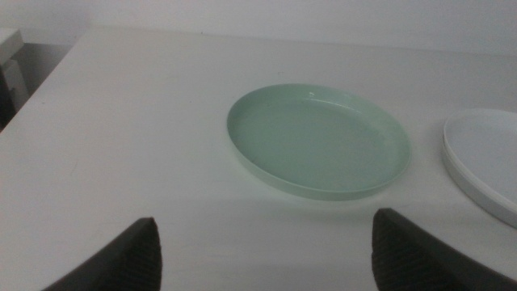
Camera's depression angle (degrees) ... 37 deg
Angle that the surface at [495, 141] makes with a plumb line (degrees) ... 89 deg
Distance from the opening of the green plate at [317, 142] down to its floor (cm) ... 1.4 centimeters
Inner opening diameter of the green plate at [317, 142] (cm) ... 17.9 centimeters
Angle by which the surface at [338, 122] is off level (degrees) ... 0 deg
